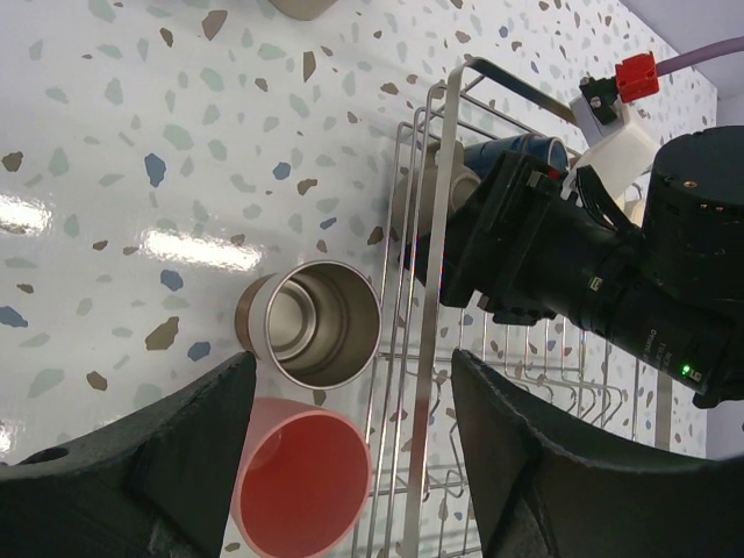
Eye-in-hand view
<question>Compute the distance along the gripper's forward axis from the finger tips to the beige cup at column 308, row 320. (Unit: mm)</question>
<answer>132mm</answer>
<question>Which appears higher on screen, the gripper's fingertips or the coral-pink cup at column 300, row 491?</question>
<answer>the gripper's fingertips</answer>
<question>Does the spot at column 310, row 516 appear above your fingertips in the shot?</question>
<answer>no</answer>
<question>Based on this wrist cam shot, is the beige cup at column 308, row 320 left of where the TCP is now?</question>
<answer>yes</answer>
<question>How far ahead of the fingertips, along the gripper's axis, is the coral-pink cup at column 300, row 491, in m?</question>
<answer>0.009m</answer>
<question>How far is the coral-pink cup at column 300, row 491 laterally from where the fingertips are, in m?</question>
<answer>0.040m left</answer>
